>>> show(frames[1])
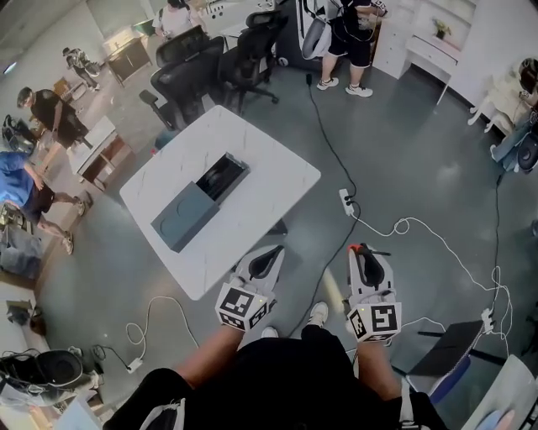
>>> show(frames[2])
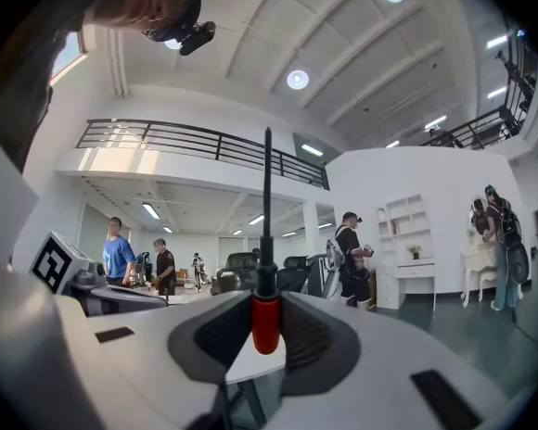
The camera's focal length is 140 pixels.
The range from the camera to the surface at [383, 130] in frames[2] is 4.65 m.
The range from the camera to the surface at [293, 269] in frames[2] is 1.52 m.
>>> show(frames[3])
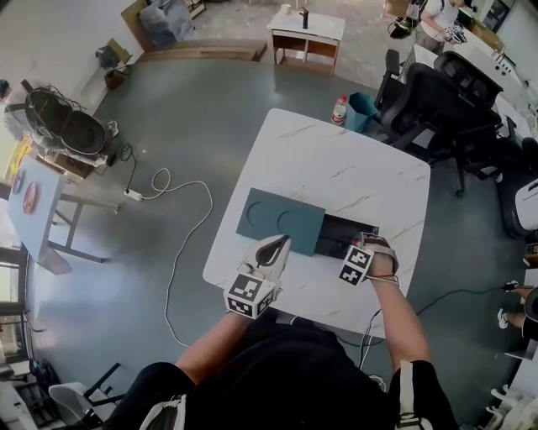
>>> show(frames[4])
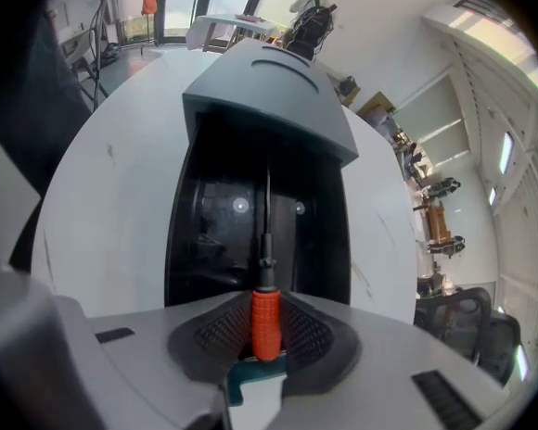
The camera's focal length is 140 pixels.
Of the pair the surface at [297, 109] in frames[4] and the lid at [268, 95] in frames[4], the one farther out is the surface at [297, 109] in frames[4].
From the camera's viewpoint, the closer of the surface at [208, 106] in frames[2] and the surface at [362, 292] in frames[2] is the surface at [362, 292] in frames[2].
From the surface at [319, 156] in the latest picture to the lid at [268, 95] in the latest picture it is 0.08 m.
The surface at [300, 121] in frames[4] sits 0.12 m from the camera.
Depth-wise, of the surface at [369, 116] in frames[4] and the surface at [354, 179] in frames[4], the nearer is the surface at [354, 179] in frames[4].
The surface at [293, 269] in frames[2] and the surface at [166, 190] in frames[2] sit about 3.11 m from each other.
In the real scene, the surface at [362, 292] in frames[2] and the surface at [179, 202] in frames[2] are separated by 4.14 m, point to point.
